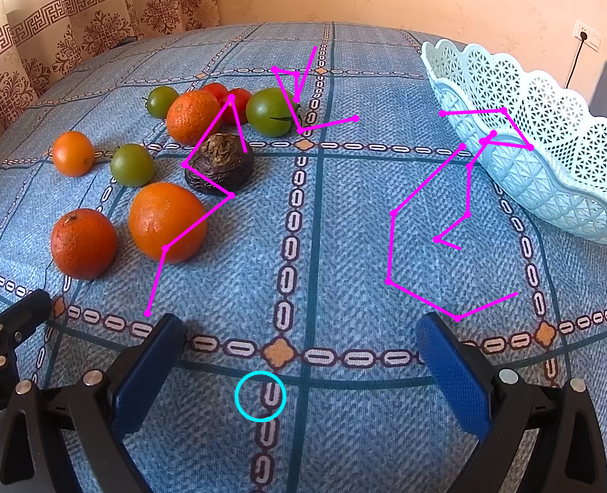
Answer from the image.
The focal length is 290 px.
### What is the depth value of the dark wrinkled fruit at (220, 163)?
14.0 centimetres

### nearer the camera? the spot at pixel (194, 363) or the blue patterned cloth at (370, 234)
the spot at pixel (194, 363)

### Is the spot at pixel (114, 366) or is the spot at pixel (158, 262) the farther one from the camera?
the spot at pixel (158, 262)

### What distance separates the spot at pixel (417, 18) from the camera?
72.8 centimetres

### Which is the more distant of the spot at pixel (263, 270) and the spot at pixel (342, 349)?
the spot at pixel (263, 270)

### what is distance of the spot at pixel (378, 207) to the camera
14.5 centimetres

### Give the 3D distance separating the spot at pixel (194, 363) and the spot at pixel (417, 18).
115.9 centimetres

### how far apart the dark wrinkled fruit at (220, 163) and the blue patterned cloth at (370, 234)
8.4 centimetres

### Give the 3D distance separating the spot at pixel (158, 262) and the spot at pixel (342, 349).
9.4 centimetres

